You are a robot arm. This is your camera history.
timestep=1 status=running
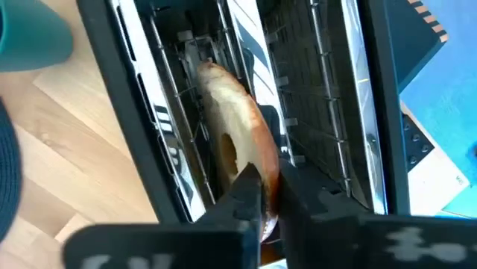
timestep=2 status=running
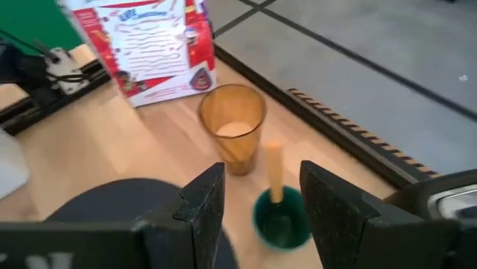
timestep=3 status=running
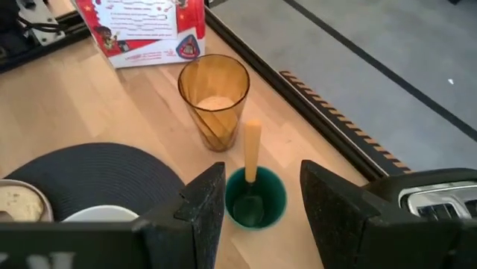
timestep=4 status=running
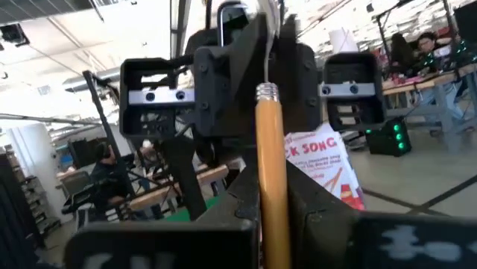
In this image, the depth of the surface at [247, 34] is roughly 114 mm.
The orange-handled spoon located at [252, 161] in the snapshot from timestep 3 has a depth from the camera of 295 mm.
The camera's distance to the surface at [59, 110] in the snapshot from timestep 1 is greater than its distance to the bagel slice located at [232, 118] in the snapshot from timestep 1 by 158 mm.
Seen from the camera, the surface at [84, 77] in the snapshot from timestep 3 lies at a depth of 495 mm.
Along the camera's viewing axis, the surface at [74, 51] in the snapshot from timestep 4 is 3636 mm out.
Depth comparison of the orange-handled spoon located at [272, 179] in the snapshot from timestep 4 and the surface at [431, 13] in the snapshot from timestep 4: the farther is the surface at [431, 13] in the snapshot from timestep 4.
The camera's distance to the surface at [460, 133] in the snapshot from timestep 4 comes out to 2925 mm.
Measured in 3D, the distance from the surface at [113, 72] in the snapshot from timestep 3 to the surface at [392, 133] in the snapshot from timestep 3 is 1488 mm.
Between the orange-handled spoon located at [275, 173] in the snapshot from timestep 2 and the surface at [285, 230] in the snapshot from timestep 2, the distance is 126 mm.
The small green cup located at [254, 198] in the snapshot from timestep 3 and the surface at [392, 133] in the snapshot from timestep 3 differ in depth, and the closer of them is the small green cup located at [254, 198] in the snapshot from timestep 3.
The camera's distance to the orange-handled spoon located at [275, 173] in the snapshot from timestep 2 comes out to 294 mm.
